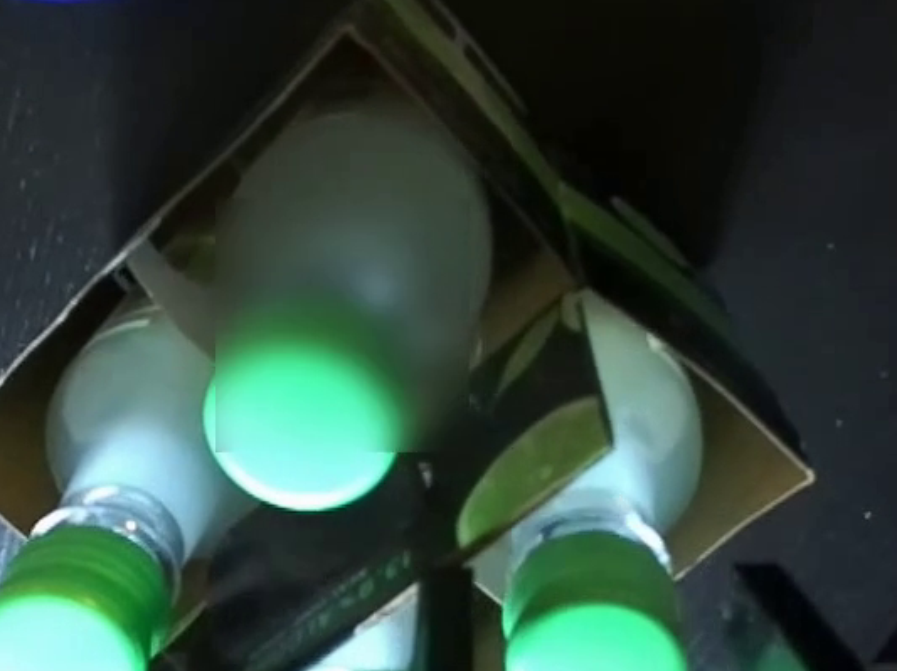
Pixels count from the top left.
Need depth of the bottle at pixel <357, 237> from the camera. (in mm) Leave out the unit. 190
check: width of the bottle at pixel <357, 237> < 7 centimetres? yes
